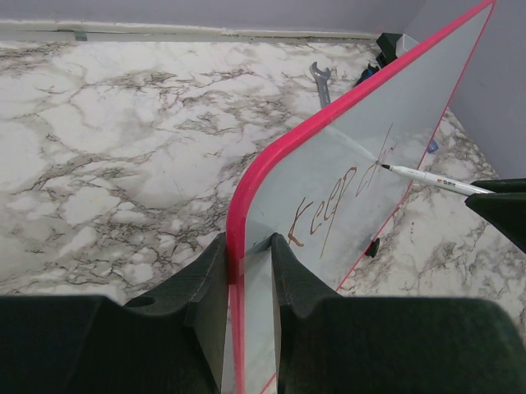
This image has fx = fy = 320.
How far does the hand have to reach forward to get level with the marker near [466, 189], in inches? 3.8 in along the approach axis.
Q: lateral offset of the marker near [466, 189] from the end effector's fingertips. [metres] 0.173 m to the right, roughly.
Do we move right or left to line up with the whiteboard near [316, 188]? The whiteboard near [316, 188]? right.
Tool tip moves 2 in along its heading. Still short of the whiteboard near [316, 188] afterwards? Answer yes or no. no
